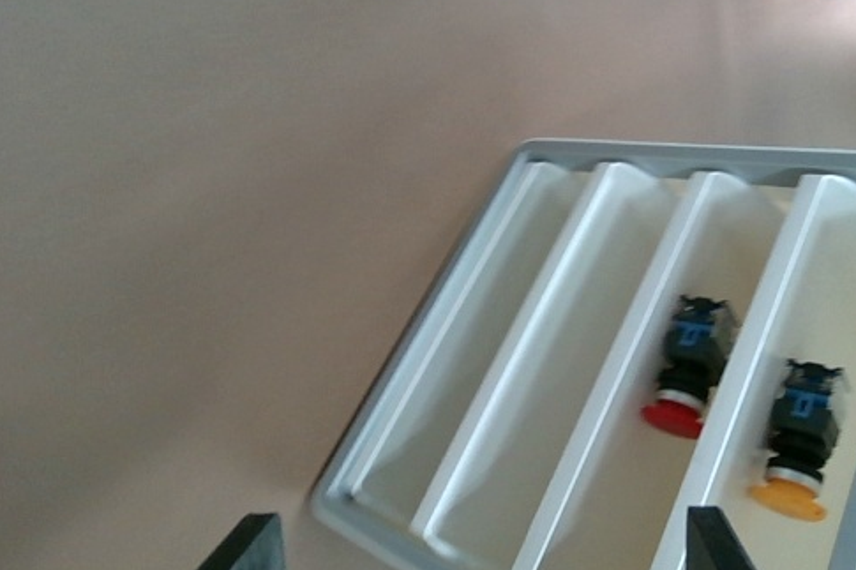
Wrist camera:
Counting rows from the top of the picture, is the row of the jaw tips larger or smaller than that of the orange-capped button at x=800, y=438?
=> larger
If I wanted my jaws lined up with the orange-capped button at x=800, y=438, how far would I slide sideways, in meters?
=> right: 0.136
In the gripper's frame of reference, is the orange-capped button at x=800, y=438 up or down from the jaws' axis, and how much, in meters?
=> down: 0.032
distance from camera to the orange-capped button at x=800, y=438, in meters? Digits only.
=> 0.320
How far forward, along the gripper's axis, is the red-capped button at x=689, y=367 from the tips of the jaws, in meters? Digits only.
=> 0.218
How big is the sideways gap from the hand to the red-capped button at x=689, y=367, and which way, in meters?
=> right: 0.098
